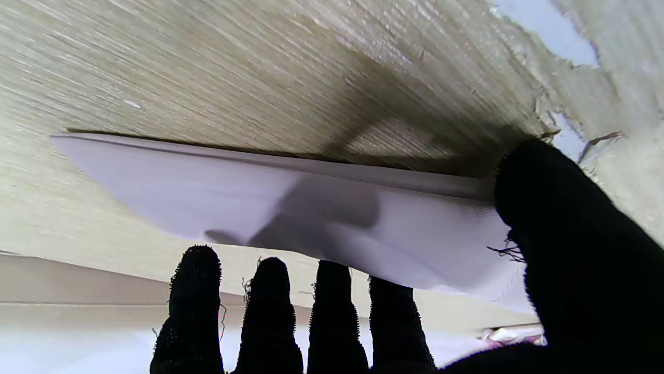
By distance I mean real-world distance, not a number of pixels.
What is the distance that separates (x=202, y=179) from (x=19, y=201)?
13.3 cm

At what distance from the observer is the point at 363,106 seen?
0.083 metres

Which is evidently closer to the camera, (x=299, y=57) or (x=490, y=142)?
(x=299, y=57)

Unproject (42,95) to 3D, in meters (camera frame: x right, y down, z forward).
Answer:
(-0.088, -0.028, 0.086)

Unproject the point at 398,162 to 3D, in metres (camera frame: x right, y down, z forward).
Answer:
(0.026, -0.009, 0.104)

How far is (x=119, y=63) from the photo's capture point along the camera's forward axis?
0.246 ft

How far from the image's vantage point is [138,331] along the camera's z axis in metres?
0.295

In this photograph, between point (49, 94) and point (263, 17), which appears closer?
point (263, 17)

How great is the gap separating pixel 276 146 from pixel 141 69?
4.4 cm

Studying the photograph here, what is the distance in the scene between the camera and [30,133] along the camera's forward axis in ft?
0.337

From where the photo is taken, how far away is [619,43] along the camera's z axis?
62 mm

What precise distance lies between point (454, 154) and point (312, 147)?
0.049 m

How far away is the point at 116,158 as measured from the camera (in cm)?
10.9

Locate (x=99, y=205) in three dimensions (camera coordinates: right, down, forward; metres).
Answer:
(-0.125, 0.011, 0.154)

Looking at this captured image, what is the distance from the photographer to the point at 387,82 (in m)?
0.075

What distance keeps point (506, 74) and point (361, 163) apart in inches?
2.04

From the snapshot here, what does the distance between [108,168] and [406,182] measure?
12.1 cm

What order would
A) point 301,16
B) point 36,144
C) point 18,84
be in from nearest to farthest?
point 301,16
point 18,84
point 36,144

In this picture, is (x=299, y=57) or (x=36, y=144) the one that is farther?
(x=36, y=144)

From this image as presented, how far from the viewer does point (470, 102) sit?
0.258ft

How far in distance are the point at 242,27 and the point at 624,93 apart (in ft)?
0.323

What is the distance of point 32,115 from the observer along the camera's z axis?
9.5 centimetres

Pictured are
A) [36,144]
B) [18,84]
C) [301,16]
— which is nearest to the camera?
[301,16]
